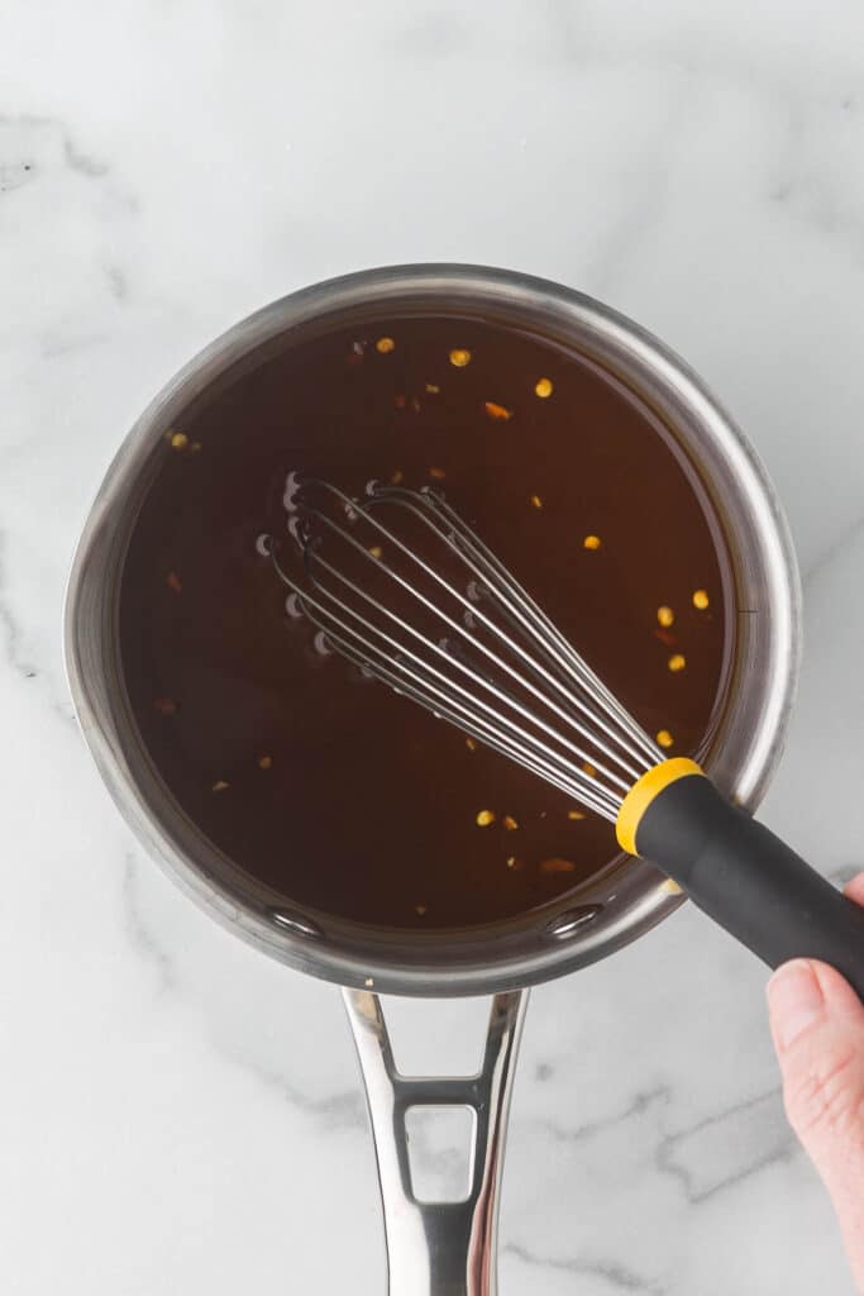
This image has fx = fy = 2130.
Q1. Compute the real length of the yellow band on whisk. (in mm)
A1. 24 millimeters

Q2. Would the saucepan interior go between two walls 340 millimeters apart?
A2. yep

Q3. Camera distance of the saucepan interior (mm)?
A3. 535 millimeters

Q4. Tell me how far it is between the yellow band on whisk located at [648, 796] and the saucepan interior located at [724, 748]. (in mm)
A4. 60 millimeters

